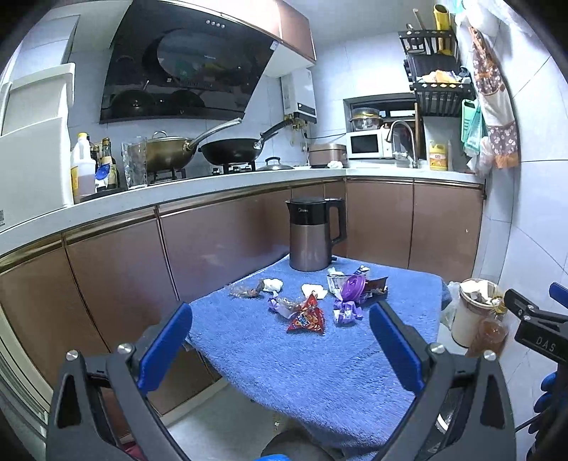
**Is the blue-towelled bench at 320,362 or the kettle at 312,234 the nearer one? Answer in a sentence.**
Between the blue-towelled bench at 320,362 and the kettle at 312,234, the one closer to the camera is the blue-towelled bench.

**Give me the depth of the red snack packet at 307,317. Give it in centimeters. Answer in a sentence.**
Relative to the camera, the red snack packet at 307,317 sits at a depth of 44.3 cm.

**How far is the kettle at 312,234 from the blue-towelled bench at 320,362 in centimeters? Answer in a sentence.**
Between the kettle at 312,234 and the blue-towelled bench at 320,362, the distance is 43.6 cm.

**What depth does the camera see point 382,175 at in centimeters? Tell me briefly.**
The camera is separated from point 382,175 by 117.8 cm.

